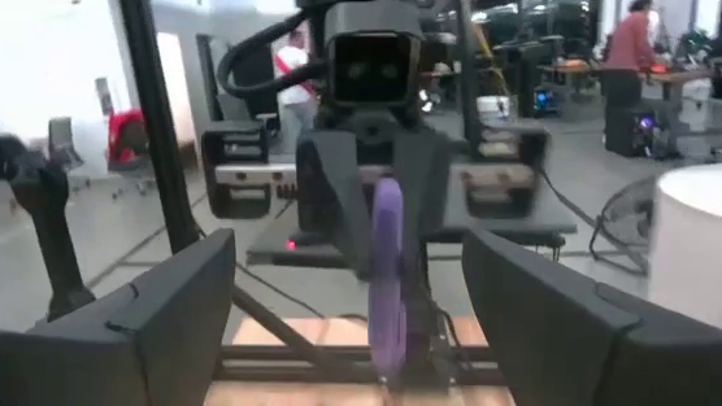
Operator: What is the depth gap between the gripper fingertips and the paper-towel roll, along the approach direction only, in mm? Reply in plain English.
Robot: About 151 millimeters.
Operator: What left-right shift would put the TCP in line with the paper-towel roll, in mm? Reply in plain English.
Robot: About 255 millimeters to the right, I think.
